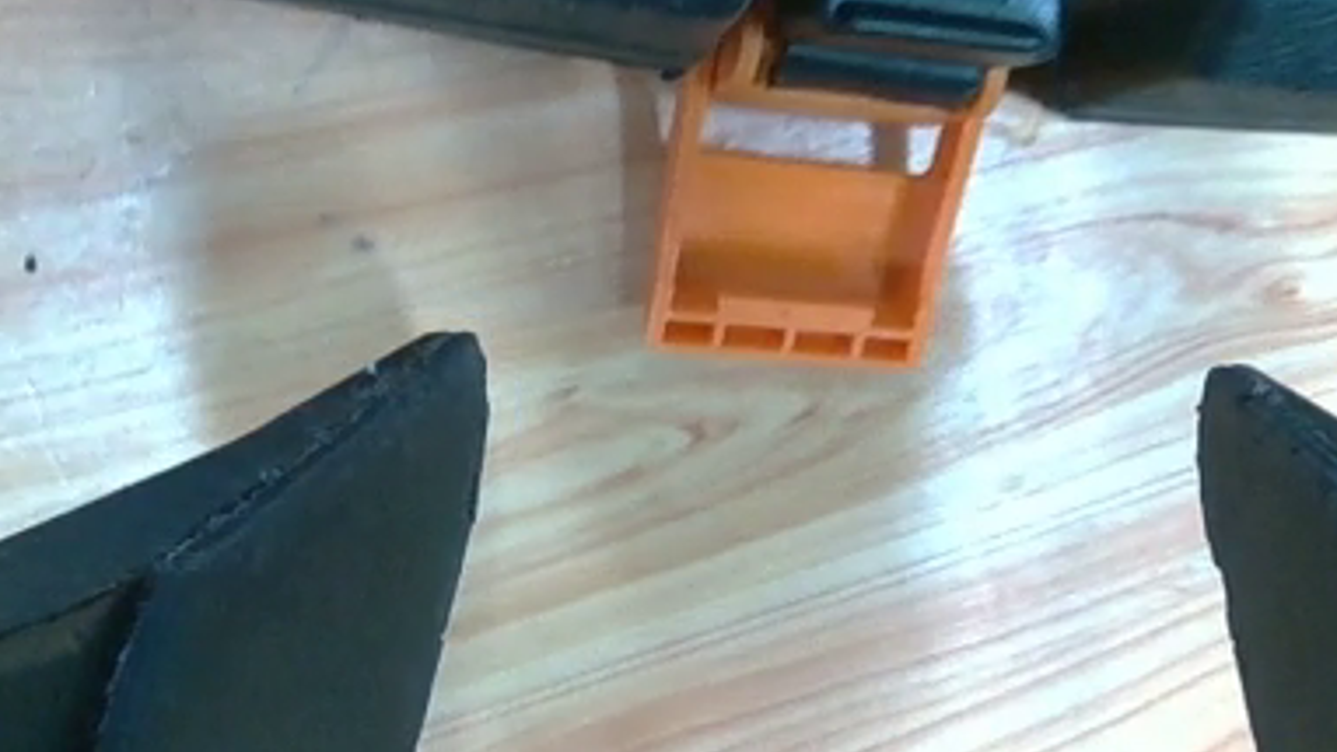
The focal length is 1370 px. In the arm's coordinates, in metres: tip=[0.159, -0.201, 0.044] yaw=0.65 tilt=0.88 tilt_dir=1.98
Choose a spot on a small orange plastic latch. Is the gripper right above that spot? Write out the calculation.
Small orange plastic latch: at (810, 260)
Going straight down, the gripper lands at: (781, 356)
Error right in the picture ≈ 0.002 m
Error up in the picture ≈ 0.013 m
Picture right, in the arm's axes = (cos(yaw), sin(yaw)) = (cos(0.65), sin(0.65)) = (0.796, 0.605)
Picture up, in the arm's axes = (-sin(yaw), cos(yaw)) = (-0.605, 0.796)
Move = error right × picture right + error up × picture up = 0.002 × (0.796, 0.605) + 0.013 × (-0.605, 0.796) = (-0.006, 0.012) m
Goal = tip + move = (0.159, -0.201) + (-0.006, 0.012) = (0.153, -0.189) m
Length of the move = √((-0.006)² + 0.012²) = 0.013 m
Lined up (within 0.02 m)? 0.013 < 0.02, so yes
